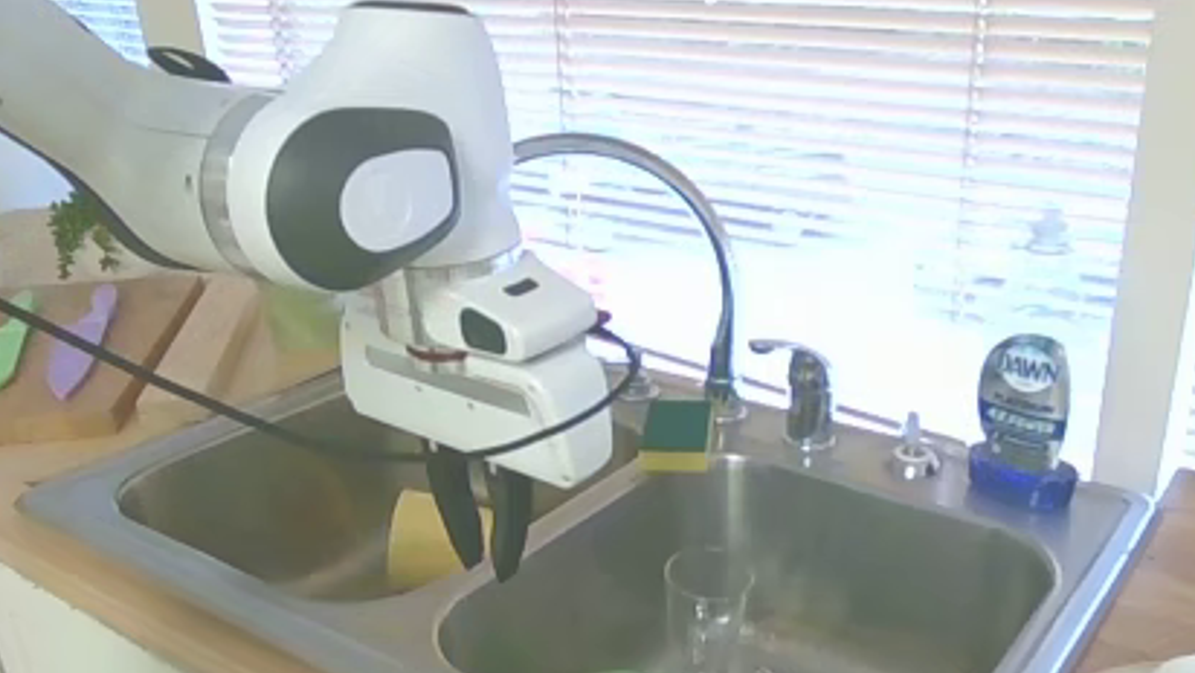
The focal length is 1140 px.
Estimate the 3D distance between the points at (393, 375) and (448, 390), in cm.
5.0
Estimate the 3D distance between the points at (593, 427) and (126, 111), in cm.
27.9
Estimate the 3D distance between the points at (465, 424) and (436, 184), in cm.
16.7
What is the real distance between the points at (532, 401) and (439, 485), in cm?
13.8
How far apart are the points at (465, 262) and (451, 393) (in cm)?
9.2
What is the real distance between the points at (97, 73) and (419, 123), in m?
0.147
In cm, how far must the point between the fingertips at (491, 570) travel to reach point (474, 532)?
2.8
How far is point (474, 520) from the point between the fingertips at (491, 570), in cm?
3.4
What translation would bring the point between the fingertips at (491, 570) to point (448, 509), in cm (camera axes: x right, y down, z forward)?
-2.5, -4.1, -1.6
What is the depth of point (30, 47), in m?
0.494
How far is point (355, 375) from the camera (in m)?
0.725
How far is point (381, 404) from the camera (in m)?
0.719
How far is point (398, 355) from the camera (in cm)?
69.2
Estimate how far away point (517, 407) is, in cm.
64.0
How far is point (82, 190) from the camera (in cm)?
56.1
